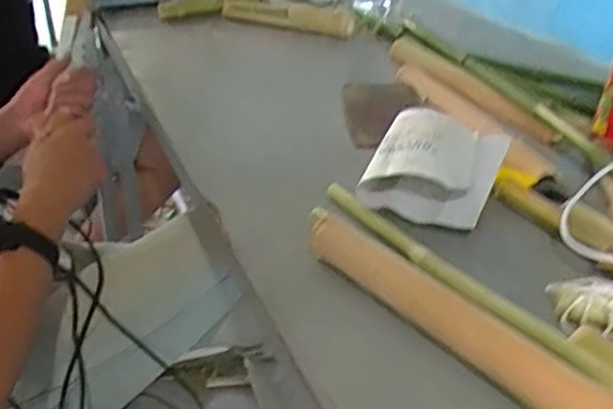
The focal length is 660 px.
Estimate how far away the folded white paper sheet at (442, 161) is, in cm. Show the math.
Opposite edges: (373, 153), (490, 195)
Physical size ~ 11.6 cm
Apparent size = sqrt((490 - 373)**2 + (195 - 153)**2) = 124 px
Depth = focal length * physical size / apparent size = 660 * 11.6 / 124 = 61.7 cm
